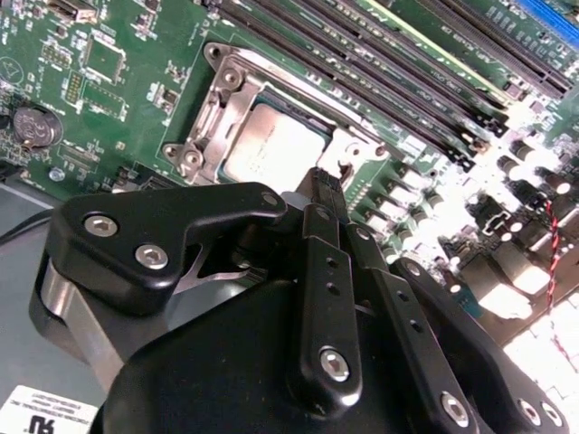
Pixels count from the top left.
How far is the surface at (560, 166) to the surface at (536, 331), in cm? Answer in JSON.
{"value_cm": 8.8}

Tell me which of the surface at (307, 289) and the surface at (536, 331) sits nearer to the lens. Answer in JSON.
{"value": "surface at (307, 289)"}

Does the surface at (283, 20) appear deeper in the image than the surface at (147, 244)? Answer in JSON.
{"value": true}

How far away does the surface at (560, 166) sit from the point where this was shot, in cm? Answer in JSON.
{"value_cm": 18.5}

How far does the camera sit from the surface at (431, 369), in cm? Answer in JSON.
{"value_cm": 7.2}

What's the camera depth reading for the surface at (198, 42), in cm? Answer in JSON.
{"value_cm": 16.3}

